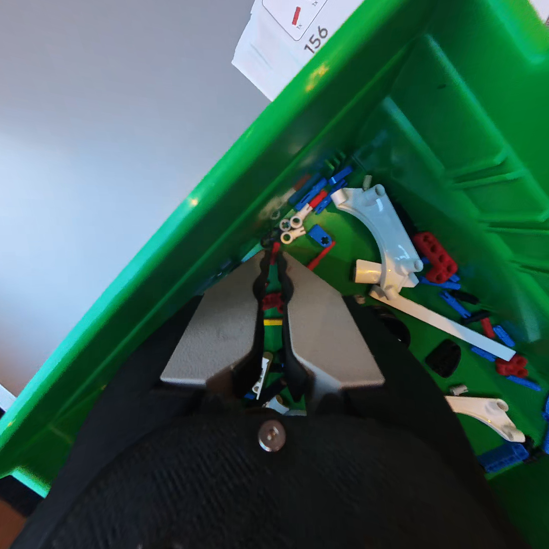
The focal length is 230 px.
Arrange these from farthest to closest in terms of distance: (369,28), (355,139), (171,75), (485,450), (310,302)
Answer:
(485,450)
(171,75)
(355,139)
(310,302)
(369,28)

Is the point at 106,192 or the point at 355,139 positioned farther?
the point at 106,192

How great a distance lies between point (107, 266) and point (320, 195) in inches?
6.23

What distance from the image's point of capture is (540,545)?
0.484ft

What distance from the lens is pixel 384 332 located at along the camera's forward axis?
79 mm

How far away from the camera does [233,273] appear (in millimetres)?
109

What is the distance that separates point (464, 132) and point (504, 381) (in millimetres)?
182

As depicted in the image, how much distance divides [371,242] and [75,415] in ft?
0.61

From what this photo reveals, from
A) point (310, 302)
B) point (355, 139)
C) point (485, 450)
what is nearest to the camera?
point (310, 302)

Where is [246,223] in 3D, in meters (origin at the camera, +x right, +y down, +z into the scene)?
(-0.011, -0.019, 0.087)

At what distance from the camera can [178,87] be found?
13.7 centimetres

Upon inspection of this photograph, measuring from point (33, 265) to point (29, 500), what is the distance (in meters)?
0.19

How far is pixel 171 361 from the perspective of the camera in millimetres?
69

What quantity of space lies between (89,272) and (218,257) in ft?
0.44

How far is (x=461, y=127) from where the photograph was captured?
7.1 centimetres

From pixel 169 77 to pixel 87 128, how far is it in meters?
0.06

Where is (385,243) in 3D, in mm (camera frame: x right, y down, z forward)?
(67, -18, 138)

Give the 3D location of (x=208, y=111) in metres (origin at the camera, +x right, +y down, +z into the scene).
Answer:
(-0.040, -0.098, 0.140)

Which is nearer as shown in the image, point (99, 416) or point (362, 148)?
point (99, 416)

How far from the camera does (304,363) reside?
69 mm

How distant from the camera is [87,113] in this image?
14.4 cm

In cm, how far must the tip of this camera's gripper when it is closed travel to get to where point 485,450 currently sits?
22.3

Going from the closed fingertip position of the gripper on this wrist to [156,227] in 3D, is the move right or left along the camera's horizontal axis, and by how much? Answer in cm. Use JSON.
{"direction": "left", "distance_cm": 8.1}

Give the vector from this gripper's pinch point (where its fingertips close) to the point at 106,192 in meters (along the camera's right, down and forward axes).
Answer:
(-0.113, -0.041, 0.003)

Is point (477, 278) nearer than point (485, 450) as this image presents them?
Yes

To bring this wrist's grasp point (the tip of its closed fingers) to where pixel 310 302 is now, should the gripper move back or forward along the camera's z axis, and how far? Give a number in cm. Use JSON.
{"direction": "back", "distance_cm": 6.0}

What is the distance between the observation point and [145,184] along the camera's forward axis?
0.501ft
